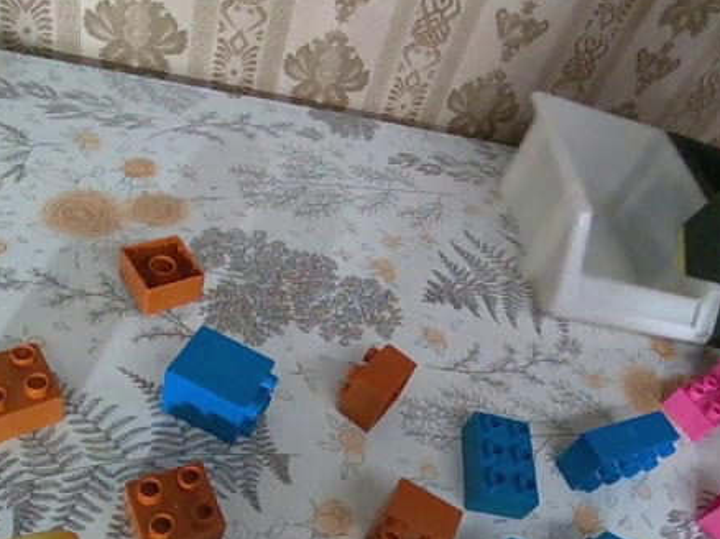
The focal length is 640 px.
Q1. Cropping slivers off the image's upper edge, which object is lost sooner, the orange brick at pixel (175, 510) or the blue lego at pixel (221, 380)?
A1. the blue lego

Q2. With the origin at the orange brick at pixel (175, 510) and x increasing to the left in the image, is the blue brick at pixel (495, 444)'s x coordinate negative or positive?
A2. negative

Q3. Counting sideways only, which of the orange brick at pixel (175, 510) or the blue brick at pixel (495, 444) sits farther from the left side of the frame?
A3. the blue brick

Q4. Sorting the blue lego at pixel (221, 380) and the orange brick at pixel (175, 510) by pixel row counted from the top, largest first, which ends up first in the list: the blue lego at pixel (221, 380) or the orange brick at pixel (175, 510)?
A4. the orange brick

